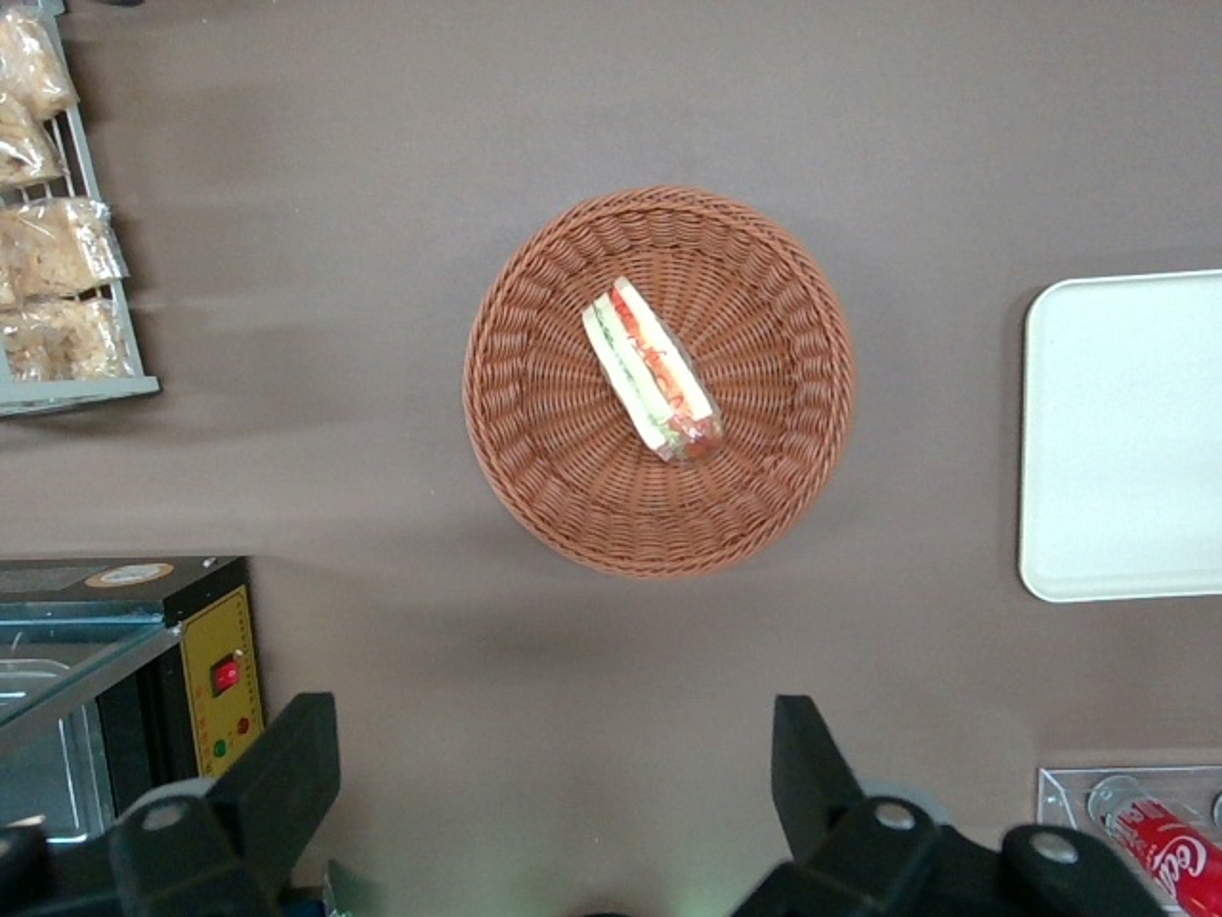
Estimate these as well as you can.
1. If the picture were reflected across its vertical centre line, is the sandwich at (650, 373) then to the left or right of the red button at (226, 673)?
left
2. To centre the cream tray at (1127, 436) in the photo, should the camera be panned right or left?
right
